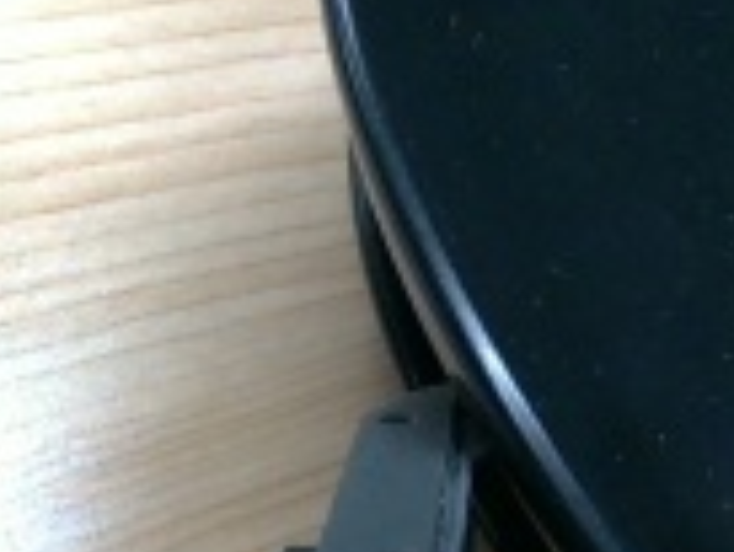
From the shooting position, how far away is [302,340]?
174 mm

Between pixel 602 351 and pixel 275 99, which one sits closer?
pixel 602 351

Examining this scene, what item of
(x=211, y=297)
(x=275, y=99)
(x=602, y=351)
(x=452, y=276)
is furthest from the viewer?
(x=275, y=99)

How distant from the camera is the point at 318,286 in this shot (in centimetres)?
18.1

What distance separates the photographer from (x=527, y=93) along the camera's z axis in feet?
0.562

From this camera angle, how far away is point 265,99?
0.200 m

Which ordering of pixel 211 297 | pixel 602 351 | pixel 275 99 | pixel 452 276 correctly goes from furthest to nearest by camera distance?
pixel 275 99
pixel 211 297
pixel 602 351
pixel 452 276

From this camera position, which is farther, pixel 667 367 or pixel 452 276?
pixel 667 367

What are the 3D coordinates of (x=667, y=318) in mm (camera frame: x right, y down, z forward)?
(43, 6, 163)

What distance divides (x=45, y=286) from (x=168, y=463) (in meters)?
0.030

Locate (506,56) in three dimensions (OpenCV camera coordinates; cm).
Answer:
(2.1, -3.1, 17.2)

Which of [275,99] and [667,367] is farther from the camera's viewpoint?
[275,99]

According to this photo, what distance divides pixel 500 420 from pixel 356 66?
0.039 metres

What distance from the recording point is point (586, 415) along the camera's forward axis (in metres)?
0.130

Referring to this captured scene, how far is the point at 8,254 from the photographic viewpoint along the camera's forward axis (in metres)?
0.166

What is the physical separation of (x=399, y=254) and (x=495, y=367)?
0.049 feet

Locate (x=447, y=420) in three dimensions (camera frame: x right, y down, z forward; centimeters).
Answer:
(0.7, 1.2, 9.7)

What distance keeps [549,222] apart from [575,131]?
0.064 feet

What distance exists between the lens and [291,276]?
0.593 feet

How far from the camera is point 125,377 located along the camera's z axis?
161mm

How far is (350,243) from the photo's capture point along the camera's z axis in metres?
0.188

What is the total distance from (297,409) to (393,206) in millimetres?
69
